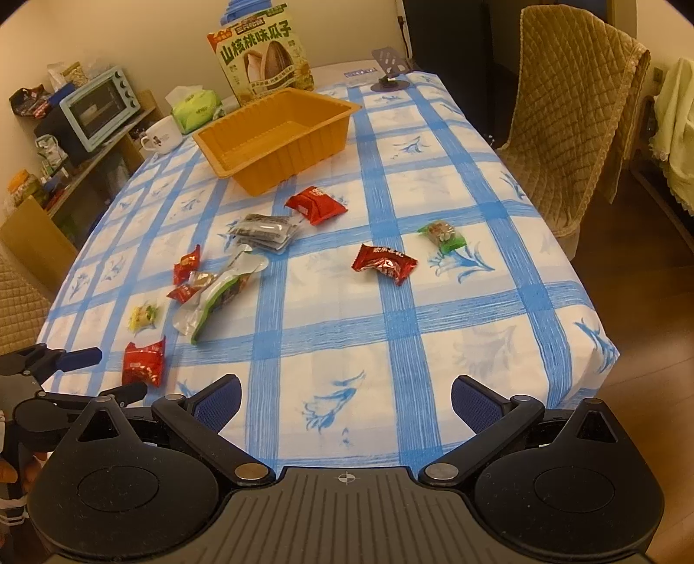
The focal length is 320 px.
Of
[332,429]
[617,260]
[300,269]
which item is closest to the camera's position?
[332,429]

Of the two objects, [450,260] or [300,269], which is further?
[300,269]

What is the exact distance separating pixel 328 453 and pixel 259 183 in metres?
0.346

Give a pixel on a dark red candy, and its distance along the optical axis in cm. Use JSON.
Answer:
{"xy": [384, 263], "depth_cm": 28.2}

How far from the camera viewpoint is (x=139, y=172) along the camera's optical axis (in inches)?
27.40

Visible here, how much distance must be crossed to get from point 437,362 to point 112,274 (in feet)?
1.589

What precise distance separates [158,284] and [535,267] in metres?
0.427

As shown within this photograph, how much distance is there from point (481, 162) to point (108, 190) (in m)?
1.652

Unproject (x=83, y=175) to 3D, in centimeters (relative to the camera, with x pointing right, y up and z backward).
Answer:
(-97.7, 46.3, -83.8)

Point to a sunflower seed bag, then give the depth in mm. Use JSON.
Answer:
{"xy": [260, 63], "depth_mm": 583}

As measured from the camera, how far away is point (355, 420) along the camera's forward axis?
0.726 ft

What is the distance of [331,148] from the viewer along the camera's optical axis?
1.420 feet

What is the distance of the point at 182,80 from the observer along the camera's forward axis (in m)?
1.152

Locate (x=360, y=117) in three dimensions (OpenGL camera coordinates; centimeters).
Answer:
(2.4, 32.8, -51.6)

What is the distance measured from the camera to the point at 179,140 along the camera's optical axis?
2.289 ft

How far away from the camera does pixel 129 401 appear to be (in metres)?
0.225

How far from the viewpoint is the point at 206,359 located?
0.924 ft

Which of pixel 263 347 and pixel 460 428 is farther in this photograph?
pixel 263 347

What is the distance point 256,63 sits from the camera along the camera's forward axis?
0.580m

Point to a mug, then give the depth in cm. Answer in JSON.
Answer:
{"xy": [163, 134], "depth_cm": 65.1}
